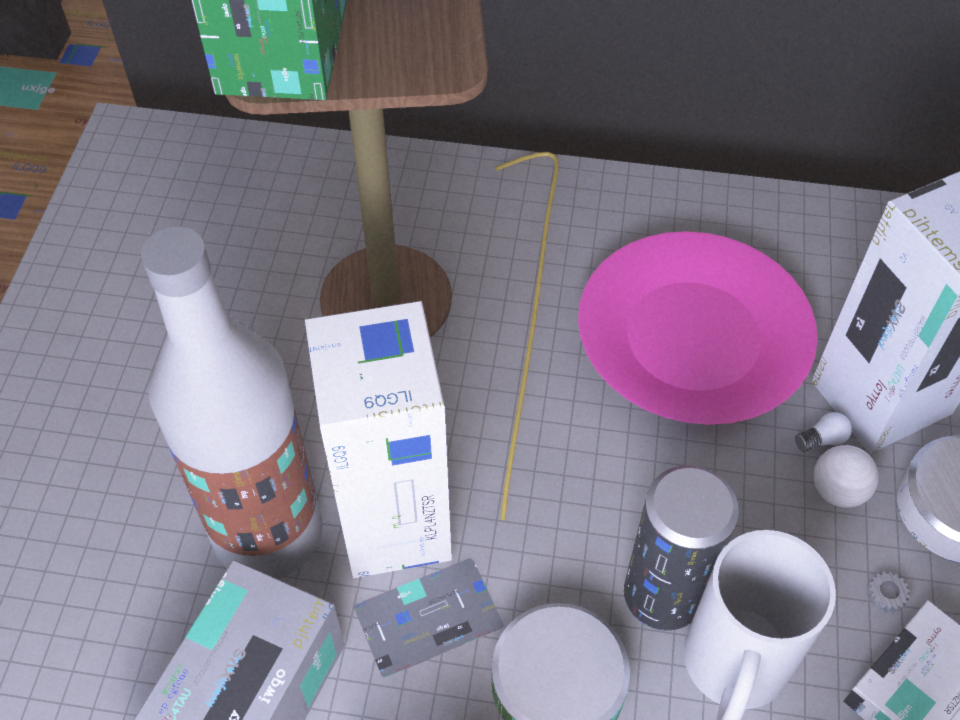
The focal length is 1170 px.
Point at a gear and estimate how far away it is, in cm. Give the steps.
Pixel: (894, 585)
Opposite edges: (872, 579), (904, 605)
Span in pixels = √((904 - 872)² + (605 - 579)²) = 41 px
Physical span ≈ 2.6 cm
Distance = focal length · physical span / span in pixels = 1170 · 2.6 / 41 = 74.2 cm
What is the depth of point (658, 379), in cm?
87.1
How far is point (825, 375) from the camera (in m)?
0.853
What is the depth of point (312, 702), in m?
0.734
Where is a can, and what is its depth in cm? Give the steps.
Pixel: (678, 545)
Opposite edges: (637, 531), (715, 562)
Span in pixels = √((715 - 637)² + (562 - 531)²) = 84 px
Physical span ≈ 4.8 cm
Distance = focal length · physical span / span in pixels = 1170 · 4.8 / 84 = 66.9 cm
